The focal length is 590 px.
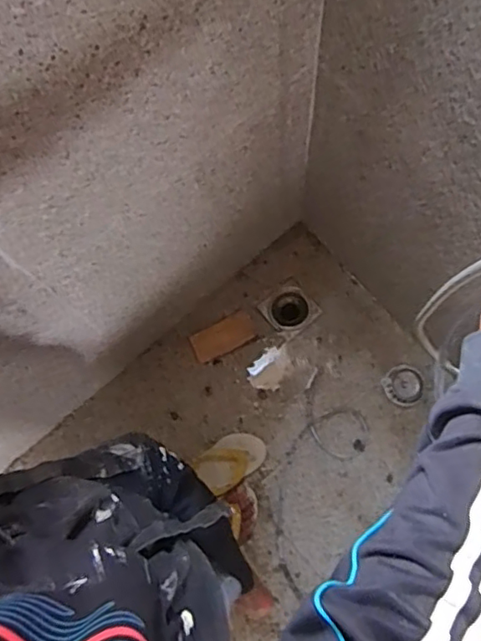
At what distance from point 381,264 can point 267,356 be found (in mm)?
340

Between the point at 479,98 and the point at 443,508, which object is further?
the point at 479,98

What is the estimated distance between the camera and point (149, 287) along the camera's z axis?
1117mm

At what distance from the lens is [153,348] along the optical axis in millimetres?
1383

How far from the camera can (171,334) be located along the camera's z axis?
1.38m

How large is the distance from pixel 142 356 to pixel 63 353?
0.32 metres

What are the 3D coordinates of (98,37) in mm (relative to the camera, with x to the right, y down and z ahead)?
(-134, -263, 558)

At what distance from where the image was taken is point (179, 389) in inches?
54.38

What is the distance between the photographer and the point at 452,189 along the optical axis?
2.772 ft

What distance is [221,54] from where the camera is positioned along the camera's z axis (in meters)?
0.72

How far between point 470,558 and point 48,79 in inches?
20.58

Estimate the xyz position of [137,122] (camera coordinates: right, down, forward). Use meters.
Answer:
(-0.123, -0.232, 0.702)

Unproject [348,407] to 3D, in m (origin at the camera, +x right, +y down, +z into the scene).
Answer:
(0.242, 0.201, 1.347)

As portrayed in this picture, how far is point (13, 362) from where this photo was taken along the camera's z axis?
955mm

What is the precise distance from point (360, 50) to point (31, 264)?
514 millimetres

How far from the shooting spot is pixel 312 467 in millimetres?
1317

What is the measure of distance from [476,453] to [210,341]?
1055 mm

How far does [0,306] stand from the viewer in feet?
2.63

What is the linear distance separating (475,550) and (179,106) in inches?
23.66
